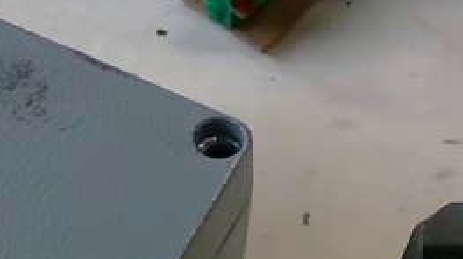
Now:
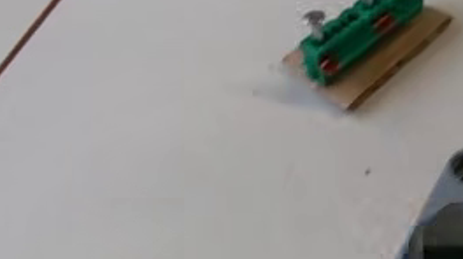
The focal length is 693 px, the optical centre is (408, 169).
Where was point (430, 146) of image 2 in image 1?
out of view
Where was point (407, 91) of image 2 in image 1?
out of view
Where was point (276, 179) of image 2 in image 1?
out of view
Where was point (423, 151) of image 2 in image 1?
out of view
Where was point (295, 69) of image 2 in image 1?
out of view
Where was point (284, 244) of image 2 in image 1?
out of view
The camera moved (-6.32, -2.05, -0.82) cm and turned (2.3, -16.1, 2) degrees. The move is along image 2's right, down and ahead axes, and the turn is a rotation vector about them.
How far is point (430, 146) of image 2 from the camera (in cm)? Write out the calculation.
Same point in image 1: out of view, so can't triangulate
Depth ≈ 20.6 cm
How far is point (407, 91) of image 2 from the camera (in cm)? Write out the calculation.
Same point in image 1: out of view, so can't triangulate
Depth ≈ 21.7 cm
